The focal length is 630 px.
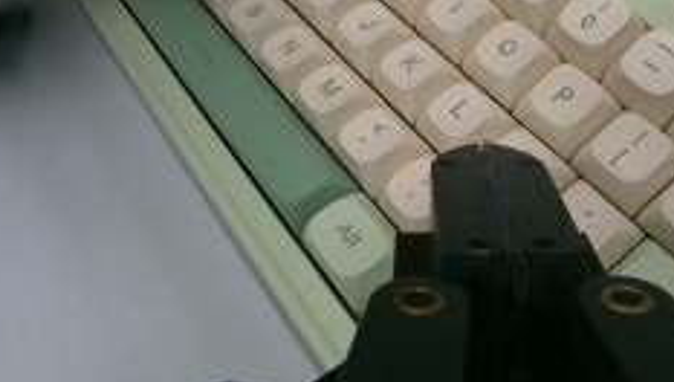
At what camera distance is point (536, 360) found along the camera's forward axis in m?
0.072

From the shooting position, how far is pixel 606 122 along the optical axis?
5.09 inches

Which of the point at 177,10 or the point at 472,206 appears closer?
the point at 472,206

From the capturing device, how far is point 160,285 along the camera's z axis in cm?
17.9

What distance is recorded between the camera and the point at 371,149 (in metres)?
0.143

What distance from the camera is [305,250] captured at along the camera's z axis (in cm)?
14.5

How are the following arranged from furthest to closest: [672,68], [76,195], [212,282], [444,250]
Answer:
[76,195] > [212,282] > [672,68] > [444,250]

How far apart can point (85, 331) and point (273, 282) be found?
2.54 inches

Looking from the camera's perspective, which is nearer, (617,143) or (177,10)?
(617,143)

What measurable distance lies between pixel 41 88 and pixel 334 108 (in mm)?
128

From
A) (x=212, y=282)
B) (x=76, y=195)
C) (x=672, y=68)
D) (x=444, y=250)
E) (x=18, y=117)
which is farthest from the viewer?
(x=18, y=117)

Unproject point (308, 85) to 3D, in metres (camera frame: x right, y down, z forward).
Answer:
(-0.007, -0.026, 0.157)

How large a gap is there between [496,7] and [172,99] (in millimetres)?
91

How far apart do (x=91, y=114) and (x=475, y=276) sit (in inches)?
7.02

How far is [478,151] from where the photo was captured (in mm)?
93

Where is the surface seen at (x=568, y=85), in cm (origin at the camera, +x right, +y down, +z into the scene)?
(5.2, -2.3, 13.3)

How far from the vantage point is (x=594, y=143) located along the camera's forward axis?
12.6cm

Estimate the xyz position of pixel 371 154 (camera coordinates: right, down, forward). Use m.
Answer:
(0.008, -0.008, 0.142)

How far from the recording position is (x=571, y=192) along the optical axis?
0.408 ft

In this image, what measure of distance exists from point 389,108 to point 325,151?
18 mm

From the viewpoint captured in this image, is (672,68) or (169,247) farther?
(169,247)

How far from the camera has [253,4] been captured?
7.00 inches

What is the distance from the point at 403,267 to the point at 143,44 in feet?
0.455
